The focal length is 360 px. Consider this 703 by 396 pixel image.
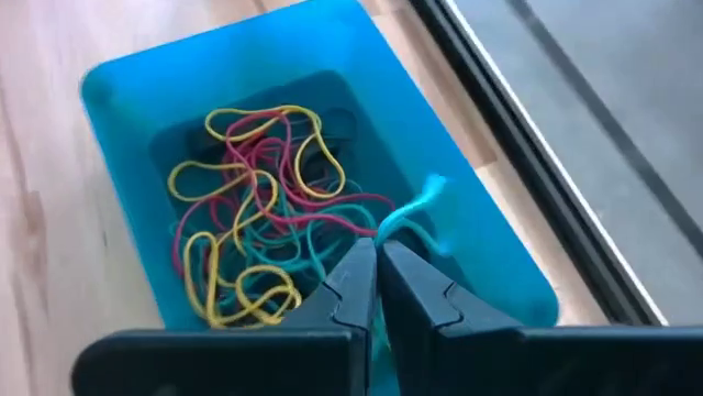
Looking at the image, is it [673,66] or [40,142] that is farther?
[673,66]

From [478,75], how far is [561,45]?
5.285 feet

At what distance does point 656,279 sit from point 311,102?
4.838 feet

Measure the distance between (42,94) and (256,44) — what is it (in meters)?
0.174

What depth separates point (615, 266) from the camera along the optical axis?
25.6 cm

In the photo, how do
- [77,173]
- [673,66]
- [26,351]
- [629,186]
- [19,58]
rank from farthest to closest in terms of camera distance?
[673,66], [629,186], [19,58], [77,173], [26,351]

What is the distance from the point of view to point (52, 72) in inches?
11.01

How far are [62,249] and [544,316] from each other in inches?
11.94

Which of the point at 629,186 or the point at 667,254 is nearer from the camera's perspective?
the point at 667,254

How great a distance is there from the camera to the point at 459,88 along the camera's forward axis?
31.7cm

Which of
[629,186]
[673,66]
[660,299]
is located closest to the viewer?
[660,299]

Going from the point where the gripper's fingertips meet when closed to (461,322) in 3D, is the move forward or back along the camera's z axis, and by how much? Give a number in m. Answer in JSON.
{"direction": "back", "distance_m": 0.049}

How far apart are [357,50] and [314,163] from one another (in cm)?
9.5

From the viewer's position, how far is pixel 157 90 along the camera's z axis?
0.790 ft

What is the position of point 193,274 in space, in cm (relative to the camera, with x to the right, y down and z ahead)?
(-9.8, 4.9, 22.4)

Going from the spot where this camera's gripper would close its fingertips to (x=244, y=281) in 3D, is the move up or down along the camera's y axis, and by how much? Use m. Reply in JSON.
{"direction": "down", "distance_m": 0.032}

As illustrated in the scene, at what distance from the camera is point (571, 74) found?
1.512m

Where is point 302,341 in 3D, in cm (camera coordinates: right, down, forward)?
(-0.4, 1.4, 3.4)

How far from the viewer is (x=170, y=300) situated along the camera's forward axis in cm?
18.7

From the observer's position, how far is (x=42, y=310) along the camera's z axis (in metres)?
0.223

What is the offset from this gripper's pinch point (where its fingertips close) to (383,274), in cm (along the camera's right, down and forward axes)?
(-0.2, 0.2, -1.6)

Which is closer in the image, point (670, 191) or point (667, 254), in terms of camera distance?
point (667, 254)

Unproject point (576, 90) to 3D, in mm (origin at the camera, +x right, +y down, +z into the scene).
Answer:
(945, -441, 1481)

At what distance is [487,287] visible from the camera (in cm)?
24.2

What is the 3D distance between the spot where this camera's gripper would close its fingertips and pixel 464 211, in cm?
14.1

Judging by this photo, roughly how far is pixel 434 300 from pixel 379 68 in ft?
0.722

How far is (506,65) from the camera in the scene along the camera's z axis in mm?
1490
